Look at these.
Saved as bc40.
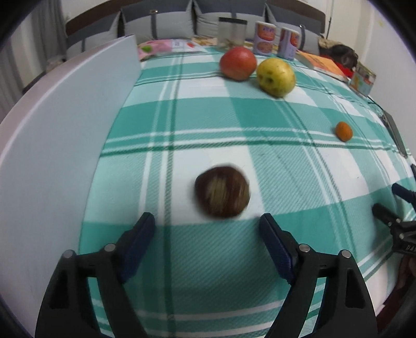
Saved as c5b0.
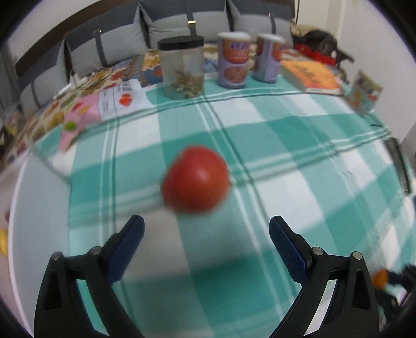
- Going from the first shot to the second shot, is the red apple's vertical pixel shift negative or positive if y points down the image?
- positive
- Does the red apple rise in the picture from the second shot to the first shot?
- yes
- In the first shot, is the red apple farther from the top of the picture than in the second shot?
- no
